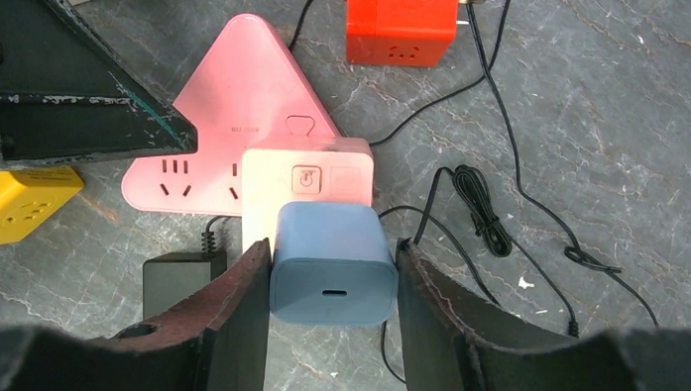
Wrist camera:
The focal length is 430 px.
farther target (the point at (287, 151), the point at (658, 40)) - the point at (658, 40)
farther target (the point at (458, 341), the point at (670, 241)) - the point at (670, 241)
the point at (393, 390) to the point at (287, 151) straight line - 0.190 meters
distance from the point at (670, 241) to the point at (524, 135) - 0.122 meters
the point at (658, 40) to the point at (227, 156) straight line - 0.290 meters
